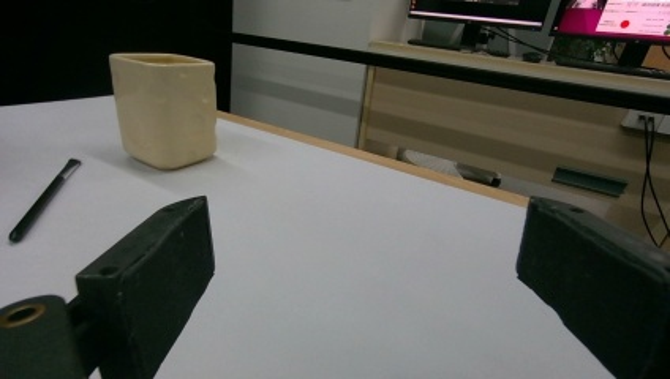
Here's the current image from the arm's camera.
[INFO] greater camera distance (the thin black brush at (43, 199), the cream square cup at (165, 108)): cream square cup
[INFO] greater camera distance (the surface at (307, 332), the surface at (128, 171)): surface at (128, 171)
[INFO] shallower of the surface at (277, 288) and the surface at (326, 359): surface at (326, 359)
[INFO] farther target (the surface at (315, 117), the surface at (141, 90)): surface at (315, 117)
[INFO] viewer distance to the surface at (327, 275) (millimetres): 244
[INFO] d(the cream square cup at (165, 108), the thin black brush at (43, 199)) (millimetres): 127
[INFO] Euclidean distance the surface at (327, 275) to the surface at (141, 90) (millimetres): 253
